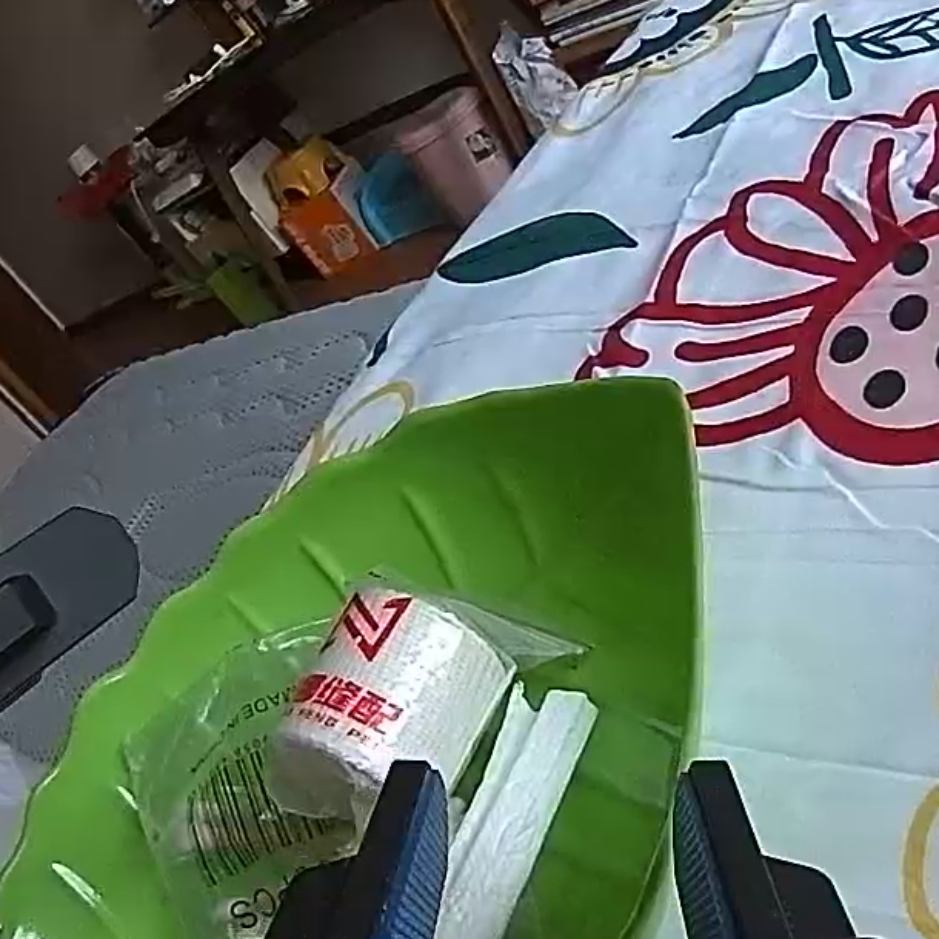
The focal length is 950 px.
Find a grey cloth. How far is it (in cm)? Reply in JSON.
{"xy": [179, 447], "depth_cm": 137.4}
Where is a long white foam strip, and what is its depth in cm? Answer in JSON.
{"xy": [504, 828], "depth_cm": 16.8}
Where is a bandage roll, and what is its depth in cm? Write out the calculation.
Location: (402, 676)
Endpoints: (331, 816), (445, 608)
Span in the image = √((445 − 331)² + (816 − 608)²) = 237 px
Real span ≈ 4.5 cm
Distance from the camera = focal length × real span ÷ span in the image = 950 × 4.5 ÷ 237 = 18.0 cm
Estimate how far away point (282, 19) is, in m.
2.23
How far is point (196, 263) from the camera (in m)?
2.97
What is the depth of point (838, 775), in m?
0.16
